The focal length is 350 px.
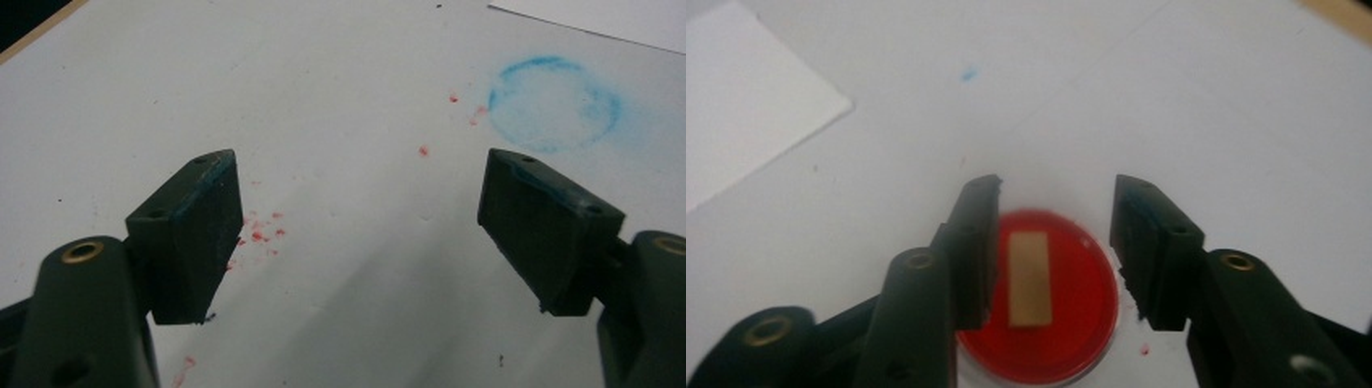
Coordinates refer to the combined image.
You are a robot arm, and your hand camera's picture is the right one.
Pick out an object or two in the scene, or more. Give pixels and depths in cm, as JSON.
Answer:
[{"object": "single round red dish", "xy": [1083, 300], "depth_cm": 15.6}]

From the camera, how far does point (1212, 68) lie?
9.83 inches

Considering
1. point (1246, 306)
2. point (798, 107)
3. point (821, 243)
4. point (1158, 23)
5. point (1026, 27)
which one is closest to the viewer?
point (1246, 306)

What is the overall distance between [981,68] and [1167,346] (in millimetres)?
186

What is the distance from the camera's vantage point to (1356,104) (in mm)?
257

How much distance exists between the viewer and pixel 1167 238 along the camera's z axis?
0.075 metres

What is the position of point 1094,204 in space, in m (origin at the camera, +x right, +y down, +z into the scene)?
(0.036, 0.006, 0.192)

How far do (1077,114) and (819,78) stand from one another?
0.152 m

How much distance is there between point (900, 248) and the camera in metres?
0.168

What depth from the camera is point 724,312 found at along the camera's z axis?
147mm

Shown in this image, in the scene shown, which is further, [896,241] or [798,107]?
[798,107]

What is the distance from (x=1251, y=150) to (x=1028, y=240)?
0.173 m

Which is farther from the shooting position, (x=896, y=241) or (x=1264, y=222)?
(x=1264, y=222)

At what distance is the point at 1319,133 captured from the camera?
0.240 m

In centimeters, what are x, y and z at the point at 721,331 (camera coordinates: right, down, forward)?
(-12.7, 5.7, 14.4)

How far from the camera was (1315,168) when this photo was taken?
0.227 meters

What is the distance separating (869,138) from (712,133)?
76mm

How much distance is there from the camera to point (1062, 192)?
19.2 centimetres
